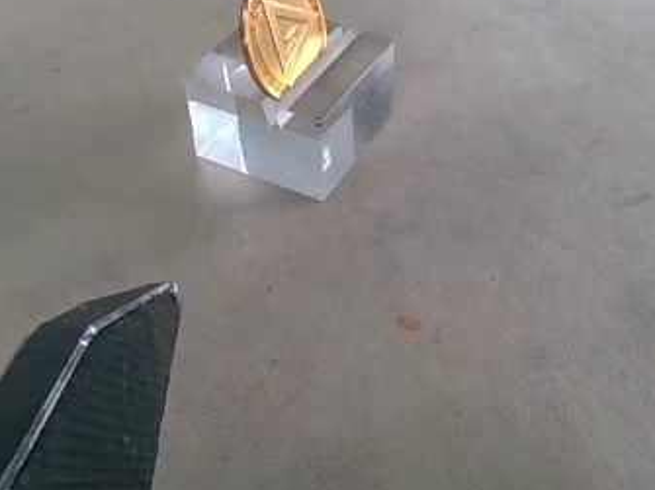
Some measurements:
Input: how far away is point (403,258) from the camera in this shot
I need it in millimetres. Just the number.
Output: 141
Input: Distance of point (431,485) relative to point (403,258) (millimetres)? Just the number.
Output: 45
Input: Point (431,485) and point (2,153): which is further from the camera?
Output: point (2,153)
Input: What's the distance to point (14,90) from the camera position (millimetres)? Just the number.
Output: 178
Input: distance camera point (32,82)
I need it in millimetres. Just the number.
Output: 179
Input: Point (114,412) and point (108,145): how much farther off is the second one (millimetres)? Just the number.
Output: 84
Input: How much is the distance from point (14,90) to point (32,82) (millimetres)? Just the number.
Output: 4
